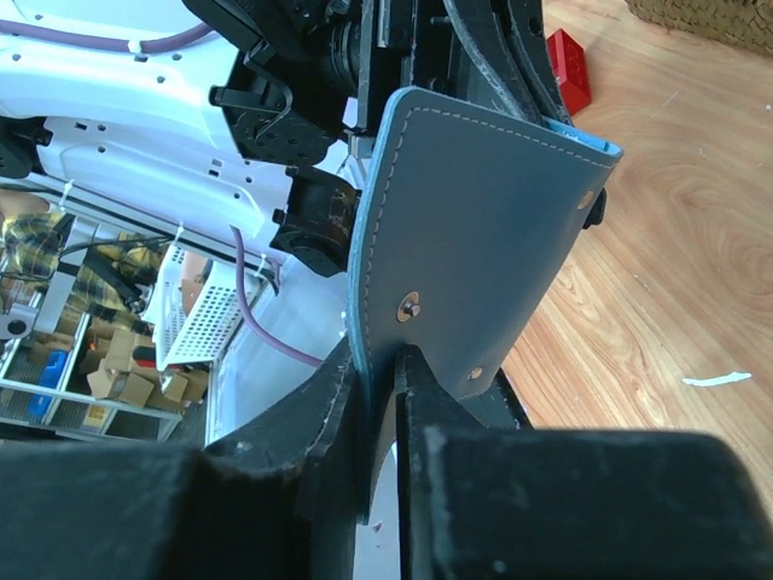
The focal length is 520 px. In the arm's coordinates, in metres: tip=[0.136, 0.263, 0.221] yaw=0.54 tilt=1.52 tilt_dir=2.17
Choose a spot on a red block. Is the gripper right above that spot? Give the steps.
Red block: pixel (565, 48)
Going straight down, the gripper lands at: (465, 381)
Offset right in the image ≈ 0.011 m
Offset up in the image ≈ 0.327 m
Image right, in the arm's axes = (cos(yaw), sin(yaw)) = (cos(0.54), sin(0.54)) = (0.858, 0.514)
Image up, in the arm's axes = (-sin(yaw), cos(yaw)) = (-0.514, 0.858)
Move = offset right × image right + offset up × image up = 0.011 × (0.858, 0.514) + 0.327 × (-0.514, 0.858) = (-0.159, 0.286) m
Goal = tip + move = (0.136, 0.263) + (-0.159, 0.286) = (-0.023, 0.549) m
Distance to move = √((-0.159)² + 0.286²) = 0.327 m
Lined up (within 0.02 m)? 0.327 ≥ 0.02, so no
